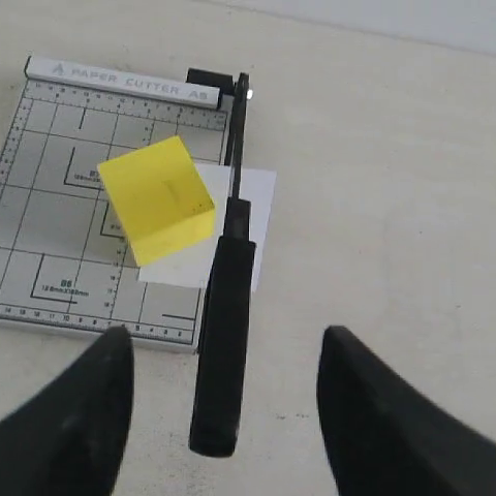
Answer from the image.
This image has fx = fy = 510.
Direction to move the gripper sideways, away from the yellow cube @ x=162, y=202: right.
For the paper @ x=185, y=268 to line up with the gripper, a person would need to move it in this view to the right.
